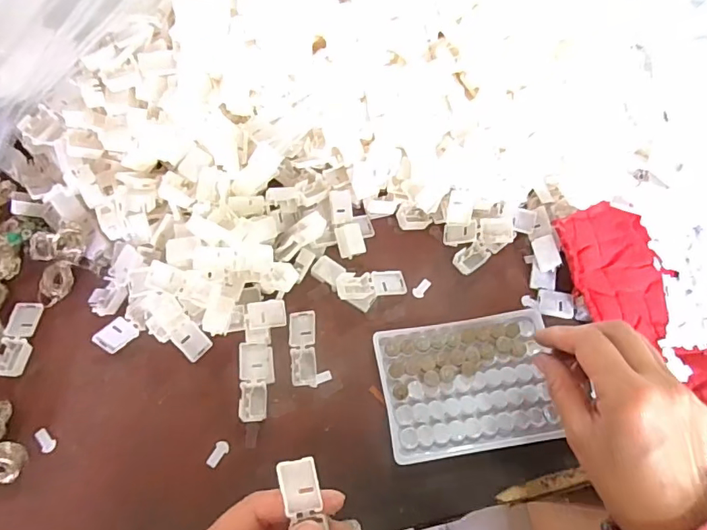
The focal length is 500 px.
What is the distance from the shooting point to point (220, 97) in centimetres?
39.0

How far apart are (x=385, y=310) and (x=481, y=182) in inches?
5.21

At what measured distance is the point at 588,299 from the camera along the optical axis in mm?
379

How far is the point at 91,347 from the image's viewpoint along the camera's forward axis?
14.86 inches

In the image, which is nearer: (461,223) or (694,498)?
(694,498)

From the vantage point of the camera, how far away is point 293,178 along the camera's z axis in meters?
0.434

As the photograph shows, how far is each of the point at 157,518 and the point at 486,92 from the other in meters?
0.395

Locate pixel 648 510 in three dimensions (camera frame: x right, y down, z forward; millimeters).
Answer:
(153, 127, 261)

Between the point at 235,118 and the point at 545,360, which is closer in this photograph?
the point at 545,360

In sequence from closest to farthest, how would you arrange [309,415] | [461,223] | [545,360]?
[545,360] < [309,415] < [461,223]

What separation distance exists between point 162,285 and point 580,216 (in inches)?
12.46

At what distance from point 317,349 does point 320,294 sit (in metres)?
0.044

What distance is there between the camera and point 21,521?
1.082 ft

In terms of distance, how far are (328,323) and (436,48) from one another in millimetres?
238

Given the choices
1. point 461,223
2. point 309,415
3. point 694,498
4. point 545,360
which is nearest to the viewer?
point 694,498

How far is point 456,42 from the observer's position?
40.6cm

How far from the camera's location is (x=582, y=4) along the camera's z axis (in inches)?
15.56

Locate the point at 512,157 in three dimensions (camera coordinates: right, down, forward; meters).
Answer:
(0.130, -0.088, 0.410)

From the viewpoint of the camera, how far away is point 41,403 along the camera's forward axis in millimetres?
363

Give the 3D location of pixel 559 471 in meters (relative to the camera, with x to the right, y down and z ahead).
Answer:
(0.141, 0.142, 0.345)

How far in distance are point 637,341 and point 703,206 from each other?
19.3cm

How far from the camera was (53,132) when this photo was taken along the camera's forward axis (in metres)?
0.396

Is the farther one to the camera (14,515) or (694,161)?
(694,161)
